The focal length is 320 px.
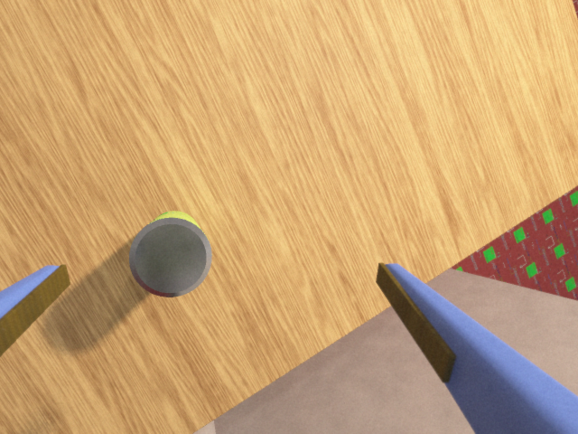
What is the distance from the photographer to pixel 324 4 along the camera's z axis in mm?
366

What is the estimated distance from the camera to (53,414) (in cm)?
29.2

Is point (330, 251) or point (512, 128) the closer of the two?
point (330, 251)

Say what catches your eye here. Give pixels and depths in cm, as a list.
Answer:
- can [171,255]: 19.7 cm

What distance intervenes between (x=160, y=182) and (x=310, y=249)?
18.4 centimetres

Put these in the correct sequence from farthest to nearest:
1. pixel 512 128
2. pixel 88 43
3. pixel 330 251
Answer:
pixel 512 128, pixel 330 251, pixel 88 43

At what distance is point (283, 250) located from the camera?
0.36 meters

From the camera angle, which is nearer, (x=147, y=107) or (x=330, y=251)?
(x=147, y=107)

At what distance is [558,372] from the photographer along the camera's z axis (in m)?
0.59

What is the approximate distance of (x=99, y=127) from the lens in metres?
0.29

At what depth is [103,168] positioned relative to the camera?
0.973ft

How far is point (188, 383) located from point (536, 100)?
0.58m

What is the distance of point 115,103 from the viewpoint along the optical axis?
11.71 inches

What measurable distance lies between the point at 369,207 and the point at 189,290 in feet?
0.86

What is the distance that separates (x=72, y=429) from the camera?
0.981 ft

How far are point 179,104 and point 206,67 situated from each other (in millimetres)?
49

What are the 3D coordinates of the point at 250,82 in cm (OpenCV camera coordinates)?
(-4.3, -14.6, 34.2)

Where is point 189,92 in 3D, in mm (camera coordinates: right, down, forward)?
(-105, -130, 321)
